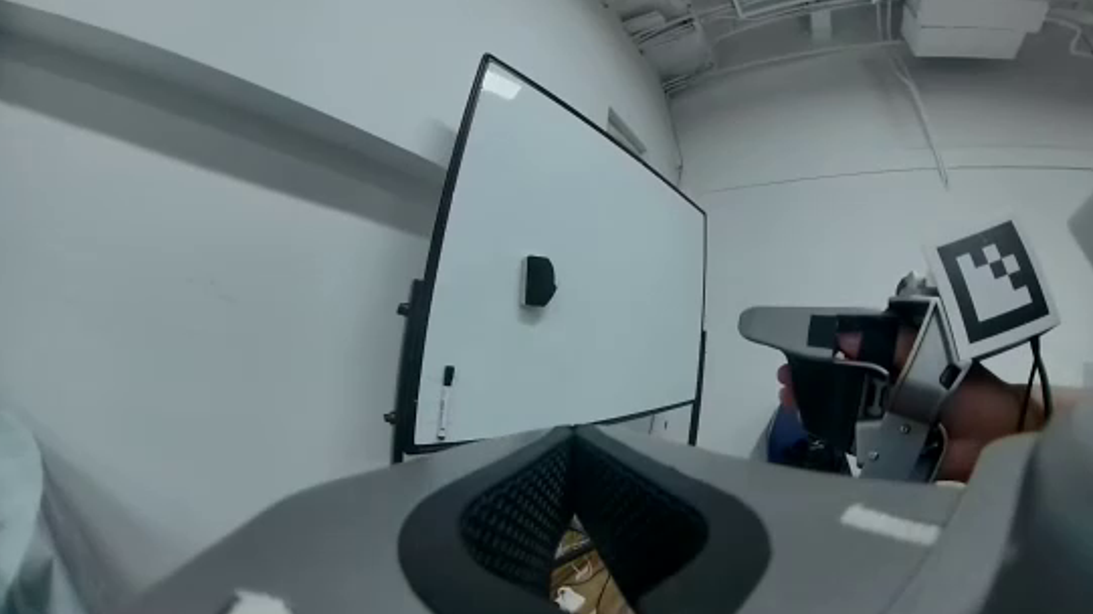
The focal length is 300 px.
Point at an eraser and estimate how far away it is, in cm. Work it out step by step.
Pixel: (538, 283)
Opposite edges: (539, 255), (539, 308)
Size in pixels = 308 - 255 = 53 px
Real size ≈ 11.7 cm
Distance from the camera = focal length × real size / size in pixels = 300 × 11.7 / 53 = 66.2 cm
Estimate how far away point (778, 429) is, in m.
1.315
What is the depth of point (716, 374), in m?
1.722
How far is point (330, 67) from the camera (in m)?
0.466
